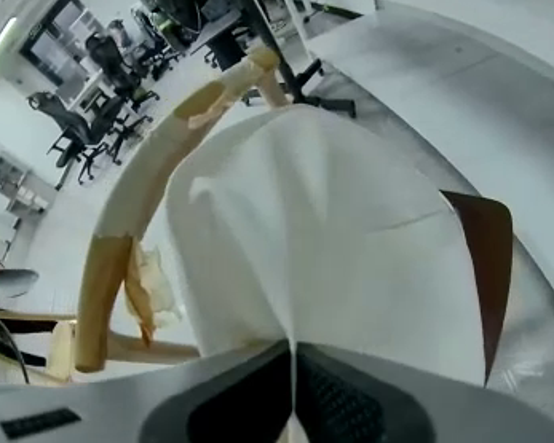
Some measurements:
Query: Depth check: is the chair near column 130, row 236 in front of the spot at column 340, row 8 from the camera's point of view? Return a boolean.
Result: true
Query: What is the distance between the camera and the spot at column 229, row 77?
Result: 24.7 cm
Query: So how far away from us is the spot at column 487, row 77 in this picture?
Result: 62.9 cm
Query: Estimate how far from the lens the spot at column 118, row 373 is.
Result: 102.8 cm
